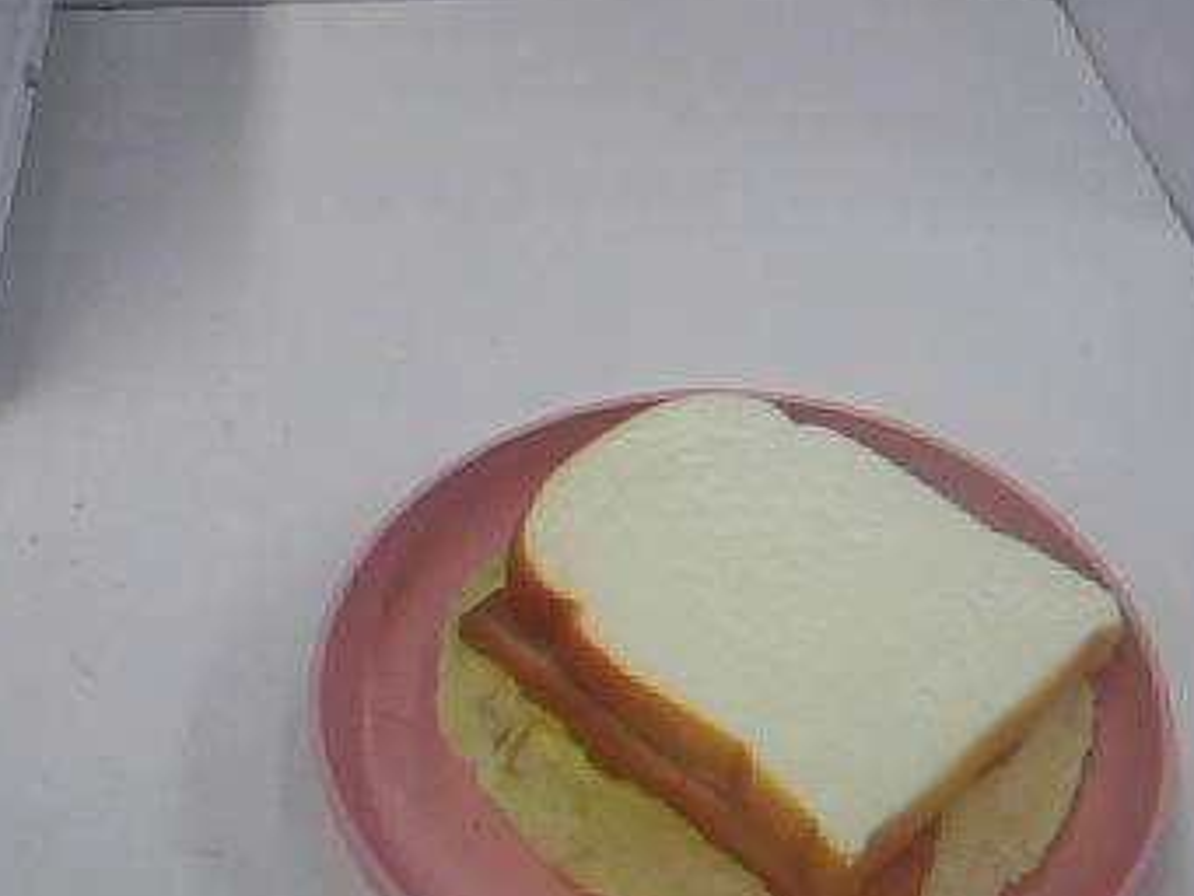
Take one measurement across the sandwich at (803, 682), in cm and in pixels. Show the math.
Actual size ≈ 12.8 cm
Edges: (533, 500), (965, 792)
Size in the image = √((965 − 533)² + (792 − 500)²) = 521 px
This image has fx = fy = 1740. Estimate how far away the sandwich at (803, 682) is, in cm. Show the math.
Depth = focal length × actual size ÷ size in the image = 1740 × 12.8 ÷ 521 = 42.7 cm
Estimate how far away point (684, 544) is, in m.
0.425
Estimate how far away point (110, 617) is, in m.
0.474
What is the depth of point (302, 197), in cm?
60.4
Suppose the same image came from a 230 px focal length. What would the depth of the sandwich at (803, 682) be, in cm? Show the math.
Depth = focal length × actual size ÷ size in the image = 230 × 12.8 ÷ 521 = 5.7 cm
